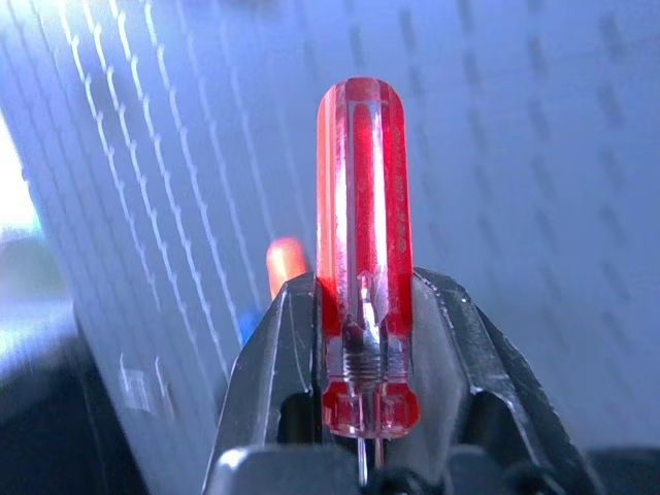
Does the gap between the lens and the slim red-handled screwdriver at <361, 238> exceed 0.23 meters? Nope
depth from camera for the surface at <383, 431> 9.0 centimeters
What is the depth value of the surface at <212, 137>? 27.1 centimeters
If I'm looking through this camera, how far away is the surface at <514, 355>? 6.8 centimeters
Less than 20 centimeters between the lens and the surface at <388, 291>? Yep
